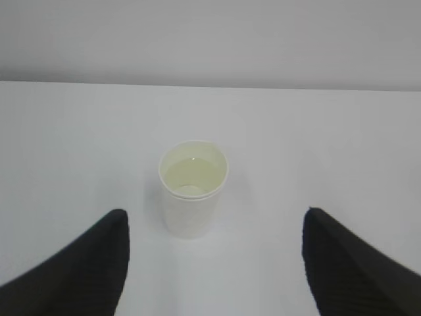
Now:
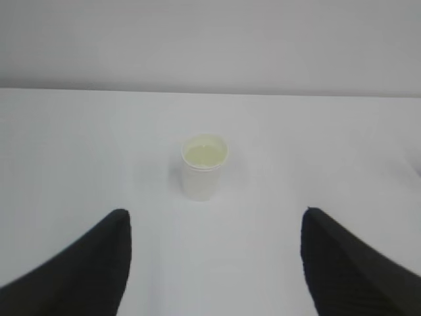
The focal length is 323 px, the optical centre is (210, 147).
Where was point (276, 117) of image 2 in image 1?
[285, 116]
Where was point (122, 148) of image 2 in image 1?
[81, 164]
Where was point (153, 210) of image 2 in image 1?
hidden
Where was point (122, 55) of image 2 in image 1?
[85, 41]
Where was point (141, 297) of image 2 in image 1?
out of view
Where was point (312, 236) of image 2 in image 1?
on the gripper
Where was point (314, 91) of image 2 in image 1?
[327, 83]
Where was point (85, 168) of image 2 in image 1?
[27, 194]
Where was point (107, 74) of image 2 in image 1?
[69, 67]
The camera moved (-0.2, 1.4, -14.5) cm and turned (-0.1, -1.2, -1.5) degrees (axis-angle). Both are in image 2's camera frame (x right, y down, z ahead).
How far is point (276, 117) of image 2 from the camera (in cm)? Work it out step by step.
In image 1: (285, 116)
Lens distortion: small
Without the rotation = (285, 116) rotated by (0.1, 1.2, 1.5) degrees = (293, 117)
Parallax in x = 293 - 276 = 17 px
Pixels from centre = 293 - 210 = 83 px
Depth = (focal length * move right - pixels from centre * move ahead) / parallax = (323 * (-0.2) - 83 * (-14.5)) / 17 = (-64.6 - (-1203.5)) / 17 = 1138.9 / 17 = 67.0 cm
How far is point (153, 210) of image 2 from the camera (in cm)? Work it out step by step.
In image 1: hidden, so can't triangulate
Depth by eye ~ 47.2 cm
